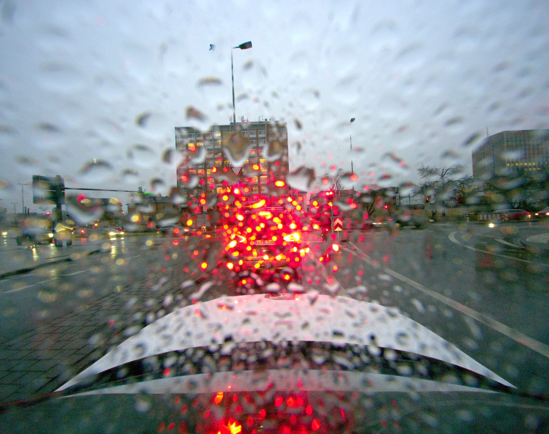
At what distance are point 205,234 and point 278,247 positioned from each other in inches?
1038

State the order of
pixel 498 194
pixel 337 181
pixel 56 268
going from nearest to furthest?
pixel 56 268 < pixel 337 181 < pixel 498 194

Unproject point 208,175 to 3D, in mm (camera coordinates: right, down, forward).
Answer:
(-4187, -2361, 12383)

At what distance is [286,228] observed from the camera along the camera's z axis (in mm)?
4849

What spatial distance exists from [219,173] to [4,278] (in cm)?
913

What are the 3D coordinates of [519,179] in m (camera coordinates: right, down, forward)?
(53.32, -7.87, 45.46)

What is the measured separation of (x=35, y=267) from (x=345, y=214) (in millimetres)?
14264

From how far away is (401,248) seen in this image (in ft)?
29.9

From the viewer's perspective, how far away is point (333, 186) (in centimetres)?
1548

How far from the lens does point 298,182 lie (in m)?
15.9

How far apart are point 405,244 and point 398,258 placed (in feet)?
11.9

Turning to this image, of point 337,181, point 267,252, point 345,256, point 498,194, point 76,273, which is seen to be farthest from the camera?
point 498,194

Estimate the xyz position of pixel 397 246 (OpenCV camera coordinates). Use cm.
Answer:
(553, 141, 952)

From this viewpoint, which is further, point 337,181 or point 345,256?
point 337,181

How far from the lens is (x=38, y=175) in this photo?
1716 centimetres

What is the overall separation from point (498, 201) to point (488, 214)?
48519mm

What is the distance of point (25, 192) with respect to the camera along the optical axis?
52317 mm

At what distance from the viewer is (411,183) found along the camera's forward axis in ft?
153

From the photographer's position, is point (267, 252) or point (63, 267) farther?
point (63, 267)

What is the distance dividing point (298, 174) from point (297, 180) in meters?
0.47

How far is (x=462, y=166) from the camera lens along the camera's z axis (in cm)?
4265

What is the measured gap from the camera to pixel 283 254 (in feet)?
15.6

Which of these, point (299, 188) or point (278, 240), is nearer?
point (278, 240)
